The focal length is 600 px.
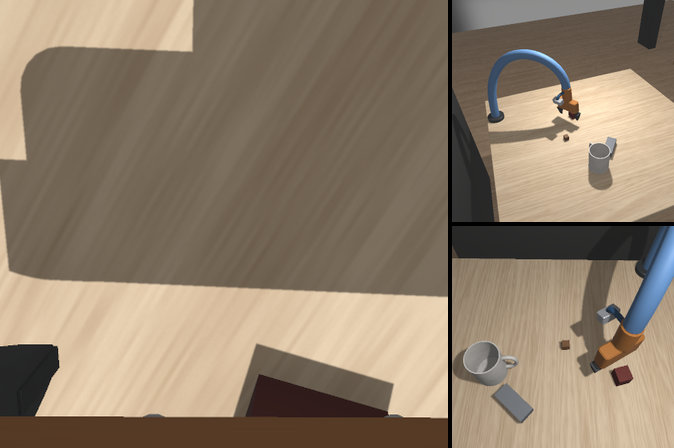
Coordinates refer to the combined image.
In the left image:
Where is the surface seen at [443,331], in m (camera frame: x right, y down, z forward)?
(0.061, 0.030, 0.162)

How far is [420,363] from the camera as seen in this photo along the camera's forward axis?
16.5cm

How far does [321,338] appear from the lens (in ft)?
0.549

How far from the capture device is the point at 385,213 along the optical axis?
0.511ft

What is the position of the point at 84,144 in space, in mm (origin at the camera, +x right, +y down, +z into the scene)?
(-36, -21, 163)

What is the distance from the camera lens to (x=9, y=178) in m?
0.169

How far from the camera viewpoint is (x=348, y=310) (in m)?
0.164

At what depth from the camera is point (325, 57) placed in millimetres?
148

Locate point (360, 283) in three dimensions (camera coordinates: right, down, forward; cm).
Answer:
(3.7, 1.6, 16.2)

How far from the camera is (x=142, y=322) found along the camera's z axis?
0.174 metres

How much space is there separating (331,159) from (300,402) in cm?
6.7

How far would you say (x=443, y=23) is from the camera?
0.142m

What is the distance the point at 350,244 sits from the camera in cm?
15.9
